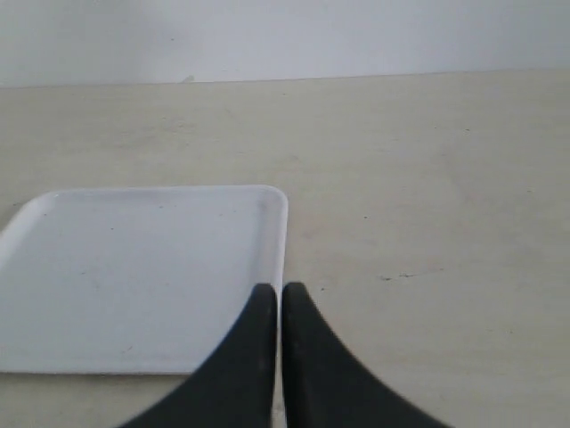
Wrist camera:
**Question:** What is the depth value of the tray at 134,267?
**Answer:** approximately 36.5 cm

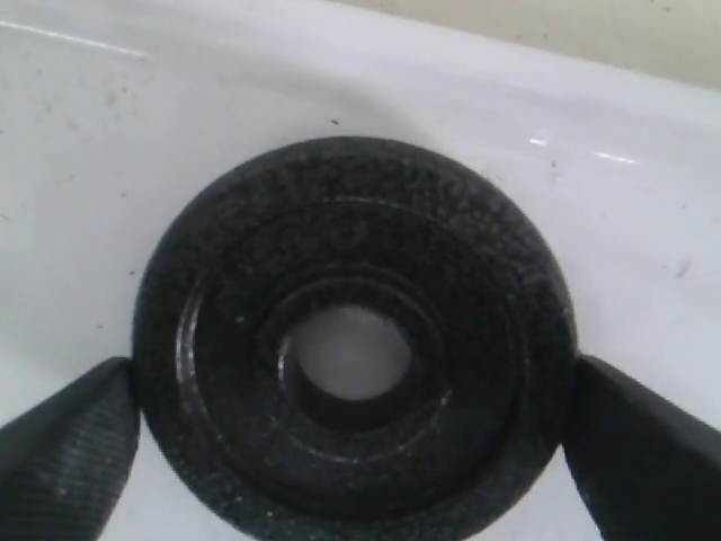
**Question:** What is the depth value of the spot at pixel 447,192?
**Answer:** approximately 9.9 cm

